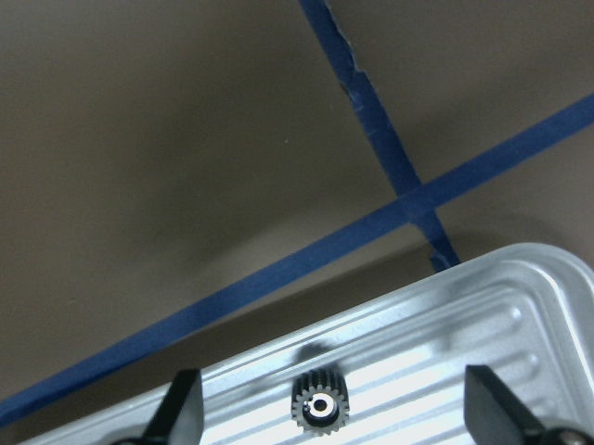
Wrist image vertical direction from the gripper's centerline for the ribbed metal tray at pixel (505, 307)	up
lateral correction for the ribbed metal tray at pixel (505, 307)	right
